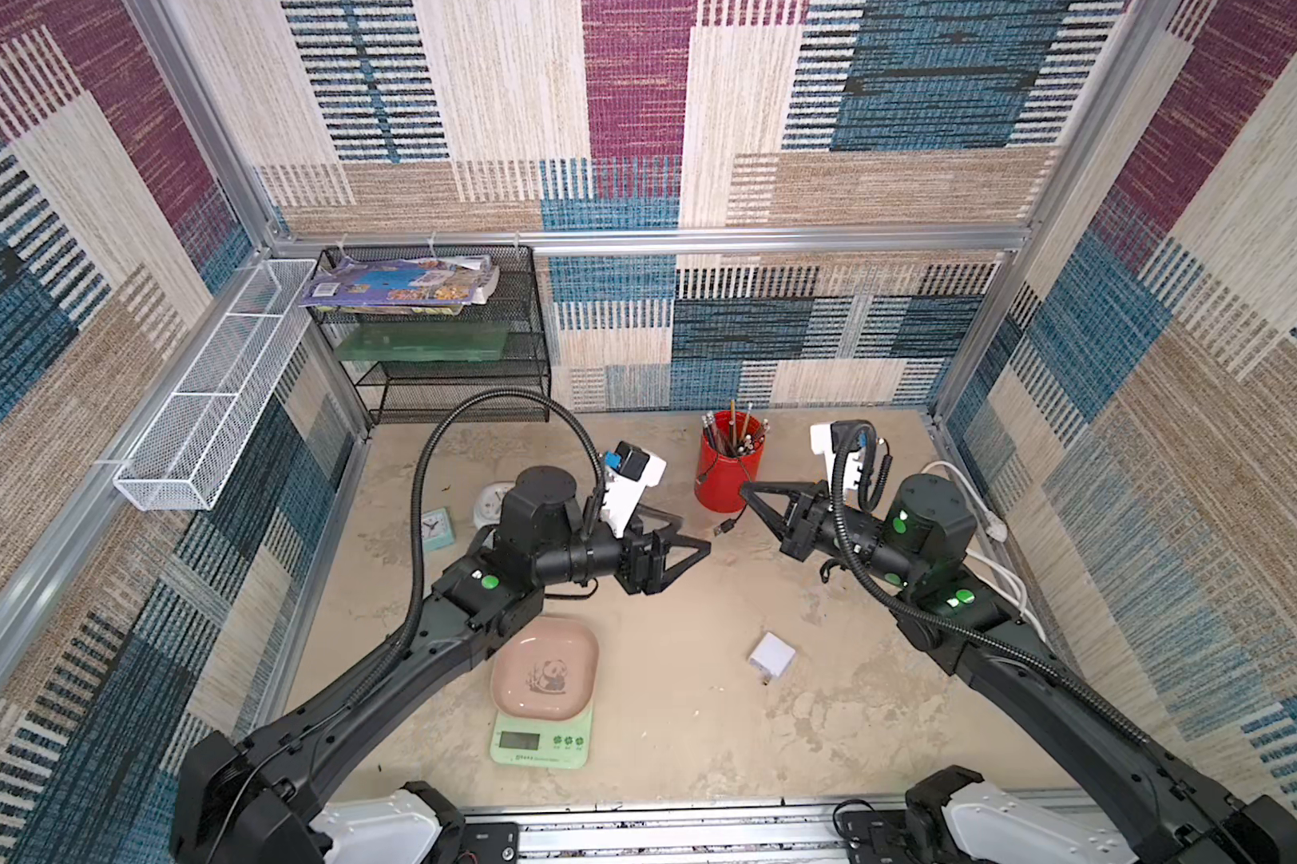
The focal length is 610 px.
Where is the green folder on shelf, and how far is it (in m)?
(366, 341), 1.015 m
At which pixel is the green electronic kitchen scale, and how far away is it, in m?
(569, 740), 0.817 m
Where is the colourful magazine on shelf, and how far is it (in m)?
(405, 282), 0.843 m
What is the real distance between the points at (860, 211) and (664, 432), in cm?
51.2
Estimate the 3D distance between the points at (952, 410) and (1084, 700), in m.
0.884
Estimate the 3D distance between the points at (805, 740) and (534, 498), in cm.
55.9
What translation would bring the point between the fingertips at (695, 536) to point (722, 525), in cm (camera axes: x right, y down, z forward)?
3.5, -1.1, 2.5
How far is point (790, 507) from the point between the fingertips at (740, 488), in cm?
6.4
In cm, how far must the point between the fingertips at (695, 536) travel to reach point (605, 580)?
11.6
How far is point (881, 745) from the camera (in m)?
0.834
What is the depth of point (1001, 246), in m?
0.967
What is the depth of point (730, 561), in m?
1.019
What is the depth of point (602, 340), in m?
1.138
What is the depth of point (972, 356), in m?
1.150
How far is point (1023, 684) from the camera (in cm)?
49.5
